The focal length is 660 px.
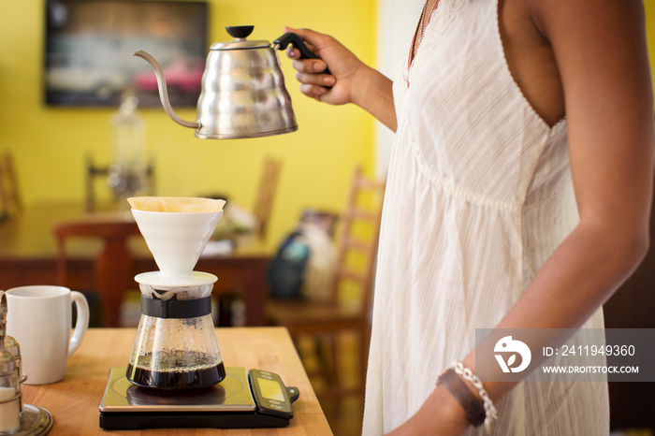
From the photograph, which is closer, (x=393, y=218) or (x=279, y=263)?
(x=393, y=218)

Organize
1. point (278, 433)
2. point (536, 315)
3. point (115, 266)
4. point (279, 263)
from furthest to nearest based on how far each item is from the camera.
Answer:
point (279, 263) > point (115, 266) > point (278, 433) > point (536, 315)

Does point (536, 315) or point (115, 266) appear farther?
point (115, 266)

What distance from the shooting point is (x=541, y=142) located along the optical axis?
0.72 meters

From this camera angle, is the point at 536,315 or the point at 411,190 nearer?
the point at 536,315

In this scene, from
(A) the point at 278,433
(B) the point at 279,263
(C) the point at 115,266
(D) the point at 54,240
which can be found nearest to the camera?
(A) the point at 278,433

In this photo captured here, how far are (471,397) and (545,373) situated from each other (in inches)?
8.7

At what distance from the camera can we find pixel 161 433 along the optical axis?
30.2 inches

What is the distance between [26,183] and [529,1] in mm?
4212

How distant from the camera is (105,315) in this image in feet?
7.04

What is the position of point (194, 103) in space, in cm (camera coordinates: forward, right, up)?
(441, -89, 77)

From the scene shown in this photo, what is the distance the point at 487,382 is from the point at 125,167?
3.63m

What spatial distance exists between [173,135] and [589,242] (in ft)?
13.2

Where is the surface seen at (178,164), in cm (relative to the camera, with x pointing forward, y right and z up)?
(439, -100, 36)

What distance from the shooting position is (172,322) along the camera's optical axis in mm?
824

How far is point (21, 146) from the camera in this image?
13.8ft

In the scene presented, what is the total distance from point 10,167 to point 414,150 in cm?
372

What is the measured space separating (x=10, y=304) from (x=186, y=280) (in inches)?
11.4

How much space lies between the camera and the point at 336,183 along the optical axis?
465 centimetres

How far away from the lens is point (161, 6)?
4297 millimetres

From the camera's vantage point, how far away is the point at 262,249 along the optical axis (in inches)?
98.9

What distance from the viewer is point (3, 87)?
13.7 ft

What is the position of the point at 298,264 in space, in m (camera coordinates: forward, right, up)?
(3.04, -0.14, -0.21)
